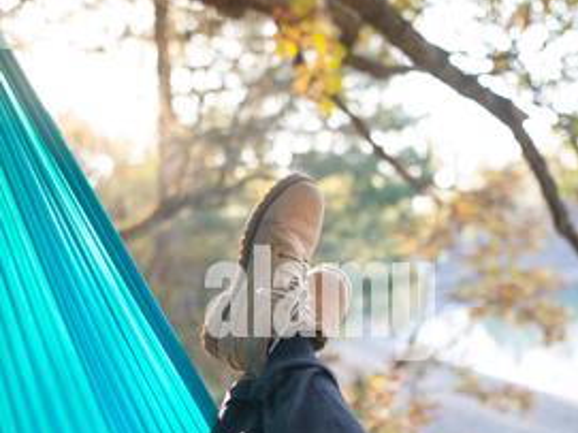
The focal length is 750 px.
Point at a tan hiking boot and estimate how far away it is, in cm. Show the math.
Position in the image: (278, 282)
Edge pixels: (246, 374), (312, 180)
Span in pixels = sqrt((312 - 246)^2 + (374 - 180)^2) = 205 px
True span: about 26.0 cm
Depth = focal length * true span / span in pixels = 750 * 26.0 / 205 = 95.1 cm
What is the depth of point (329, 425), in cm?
66.2
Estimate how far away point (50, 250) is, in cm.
92.1
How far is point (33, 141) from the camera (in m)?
1.02
